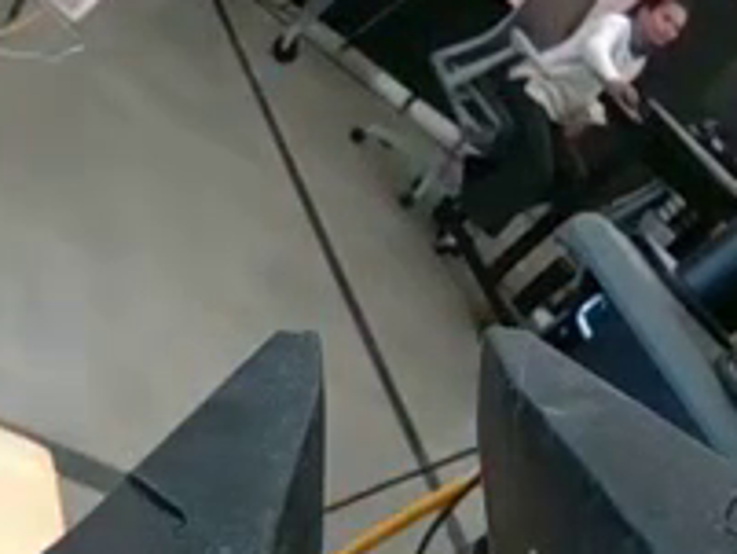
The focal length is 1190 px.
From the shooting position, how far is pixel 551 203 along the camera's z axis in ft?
13.829

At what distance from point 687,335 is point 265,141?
10.545 ft

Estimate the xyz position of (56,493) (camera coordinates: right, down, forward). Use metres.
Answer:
(-0.100, 0.069, 0.380)

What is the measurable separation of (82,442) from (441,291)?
2163 mm

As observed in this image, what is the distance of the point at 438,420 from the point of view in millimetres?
3127

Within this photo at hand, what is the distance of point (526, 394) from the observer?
0.310 ft

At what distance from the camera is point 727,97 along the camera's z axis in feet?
12.704

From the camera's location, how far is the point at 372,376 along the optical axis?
300.1 cm

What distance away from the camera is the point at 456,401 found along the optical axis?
3.305 meters

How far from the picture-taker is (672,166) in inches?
156.73

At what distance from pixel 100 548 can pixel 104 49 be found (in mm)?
3335

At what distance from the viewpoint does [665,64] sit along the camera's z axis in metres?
3.948

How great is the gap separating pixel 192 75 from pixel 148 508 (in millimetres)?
3704

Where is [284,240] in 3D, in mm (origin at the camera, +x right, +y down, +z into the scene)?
(-235, -104, 3251)

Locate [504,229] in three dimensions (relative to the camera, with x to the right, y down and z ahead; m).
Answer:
(0.482, -0.177, 4.293)

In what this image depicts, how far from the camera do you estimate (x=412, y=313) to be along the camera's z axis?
3573 millimetres
